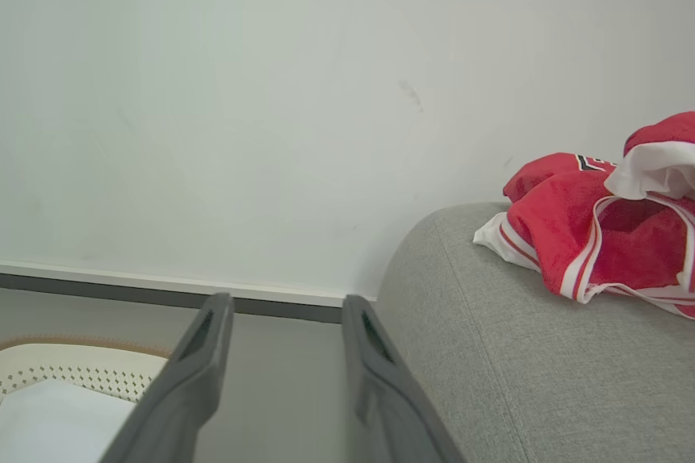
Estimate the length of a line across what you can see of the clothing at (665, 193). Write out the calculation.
Physical size ~ 13.5 cm
Edges: (640, 298), (685, 112)
Size in the image = sqrt((685 - 640)**2 + (298 - 112)**2) = 191 px
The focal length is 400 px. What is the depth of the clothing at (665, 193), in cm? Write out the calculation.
Depth = focal length * physical size / size in the image = 400 * 13.5 / 191 = 28.3 cm
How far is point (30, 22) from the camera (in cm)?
54.5
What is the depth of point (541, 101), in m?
0.53
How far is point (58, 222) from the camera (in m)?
0.74
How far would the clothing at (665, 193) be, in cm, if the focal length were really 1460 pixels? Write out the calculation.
Depth = focal length * physical size / size in the image = 1460 * 13.5 / 191 = 103.2 cm
